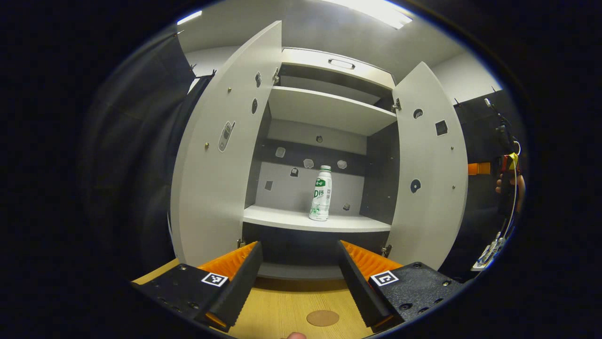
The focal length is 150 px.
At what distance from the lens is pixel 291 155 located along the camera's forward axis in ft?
2.234

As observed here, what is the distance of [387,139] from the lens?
0.524m

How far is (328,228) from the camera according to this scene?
0.399 m

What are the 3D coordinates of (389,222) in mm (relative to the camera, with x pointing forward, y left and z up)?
(427, -309, -197)

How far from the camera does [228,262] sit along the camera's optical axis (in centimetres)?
9.2

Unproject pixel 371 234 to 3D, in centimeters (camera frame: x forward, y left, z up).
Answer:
(49.2, -27.8, -27.4)

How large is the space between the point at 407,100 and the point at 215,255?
71.2 centimetres

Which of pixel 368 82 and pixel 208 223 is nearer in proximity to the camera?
pixel 208 223

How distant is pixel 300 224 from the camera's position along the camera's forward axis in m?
0.402

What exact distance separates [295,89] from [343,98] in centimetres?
16.9

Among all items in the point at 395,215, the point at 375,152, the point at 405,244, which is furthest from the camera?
the point at 375,152

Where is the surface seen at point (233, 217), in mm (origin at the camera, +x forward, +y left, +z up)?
(295, 146, -113)

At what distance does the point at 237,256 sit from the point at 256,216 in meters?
0.324

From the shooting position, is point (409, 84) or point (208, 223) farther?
point (409, 84)

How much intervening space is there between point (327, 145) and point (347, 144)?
106 millimetres

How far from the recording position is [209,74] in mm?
852

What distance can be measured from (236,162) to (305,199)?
45.9 centimetres

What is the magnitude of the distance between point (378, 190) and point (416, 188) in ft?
0.731

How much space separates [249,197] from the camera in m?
0.523

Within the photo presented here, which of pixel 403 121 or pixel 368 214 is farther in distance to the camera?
pixel 368 214

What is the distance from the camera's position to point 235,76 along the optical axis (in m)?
0.174

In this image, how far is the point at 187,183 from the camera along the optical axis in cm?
13.0

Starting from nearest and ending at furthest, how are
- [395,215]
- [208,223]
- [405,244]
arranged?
1. [208,223]
2. [405,244]
3. [395,215]
